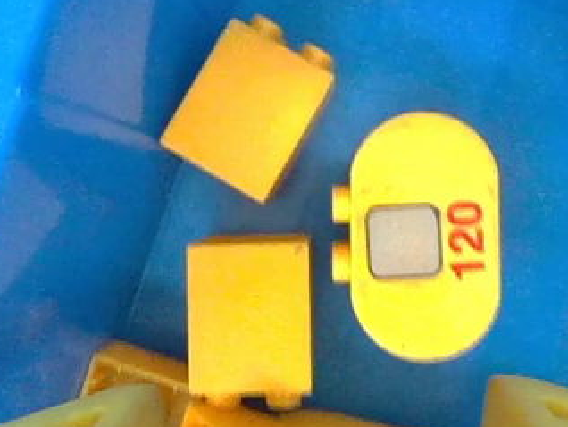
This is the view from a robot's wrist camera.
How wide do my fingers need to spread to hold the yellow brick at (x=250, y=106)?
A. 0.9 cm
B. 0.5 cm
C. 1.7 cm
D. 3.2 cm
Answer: D
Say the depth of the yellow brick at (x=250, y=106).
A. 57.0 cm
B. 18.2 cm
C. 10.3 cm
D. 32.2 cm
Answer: B
